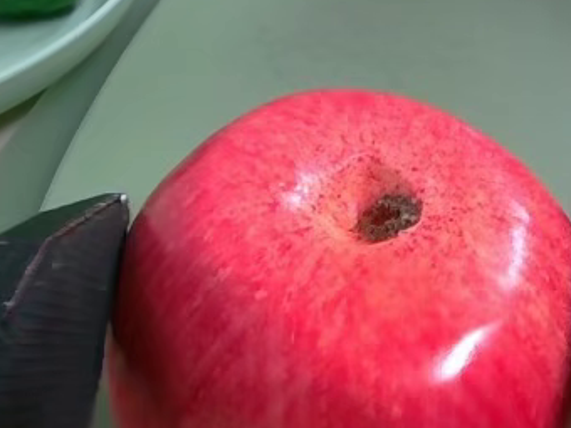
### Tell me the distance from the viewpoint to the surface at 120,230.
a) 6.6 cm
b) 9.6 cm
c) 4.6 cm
b) 9.6 cm

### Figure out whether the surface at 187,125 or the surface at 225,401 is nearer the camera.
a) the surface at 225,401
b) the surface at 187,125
a) the surface at 225,401

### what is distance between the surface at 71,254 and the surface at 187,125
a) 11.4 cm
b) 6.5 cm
a) 11.4 cm

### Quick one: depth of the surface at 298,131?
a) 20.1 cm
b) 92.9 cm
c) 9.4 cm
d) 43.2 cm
c) 9.4 cm

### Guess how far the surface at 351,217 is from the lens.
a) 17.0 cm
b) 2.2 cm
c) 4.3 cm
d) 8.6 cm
d) 8.6 cm

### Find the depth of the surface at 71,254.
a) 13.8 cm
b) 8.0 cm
b) 8.0 cm

